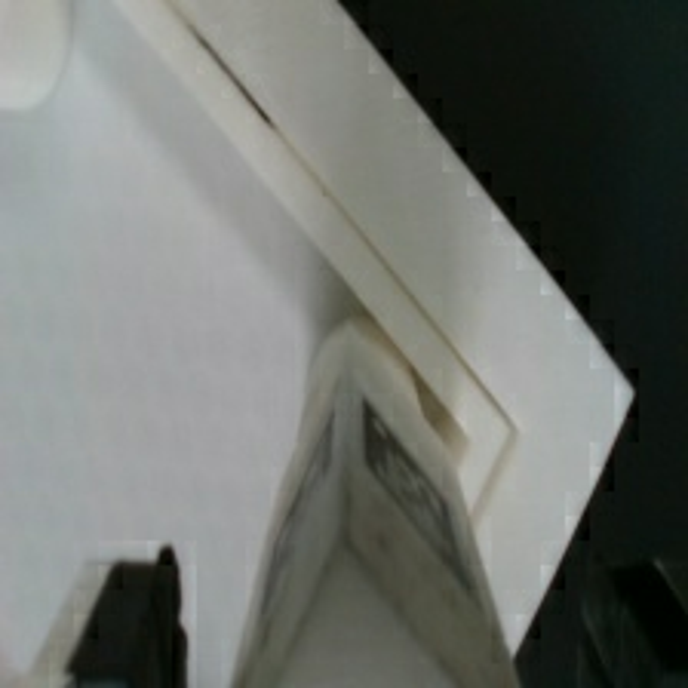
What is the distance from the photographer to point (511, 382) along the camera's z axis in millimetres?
119

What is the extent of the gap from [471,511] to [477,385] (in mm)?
18

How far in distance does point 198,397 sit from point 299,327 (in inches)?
1.29

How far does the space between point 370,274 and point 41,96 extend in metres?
0.095

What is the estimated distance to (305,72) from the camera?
11.0cm

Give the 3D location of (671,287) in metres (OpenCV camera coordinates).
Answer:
(0.095, -0.009, 0.143)

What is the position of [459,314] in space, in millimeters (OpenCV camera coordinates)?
(27, -3, 117)

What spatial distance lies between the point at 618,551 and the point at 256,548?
0.373 feet

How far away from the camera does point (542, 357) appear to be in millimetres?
118

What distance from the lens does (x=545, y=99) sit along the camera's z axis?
13.6cm

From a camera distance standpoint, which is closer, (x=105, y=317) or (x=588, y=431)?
(x=588, y=431)

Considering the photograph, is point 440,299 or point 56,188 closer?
point 440,299

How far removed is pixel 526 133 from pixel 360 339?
60 mm

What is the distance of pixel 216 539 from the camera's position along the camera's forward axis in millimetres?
151

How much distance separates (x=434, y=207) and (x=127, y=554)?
111 millimetres

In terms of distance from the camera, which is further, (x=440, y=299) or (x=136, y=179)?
(x=136, y=179)

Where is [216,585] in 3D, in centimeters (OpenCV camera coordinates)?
(-4.2, 4.4, 15.3)

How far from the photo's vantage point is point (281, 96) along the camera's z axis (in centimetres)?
11.1

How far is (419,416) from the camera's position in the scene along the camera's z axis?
0.117 m

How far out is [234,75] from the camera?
11.1 cm

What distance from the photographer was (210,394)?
0.145m
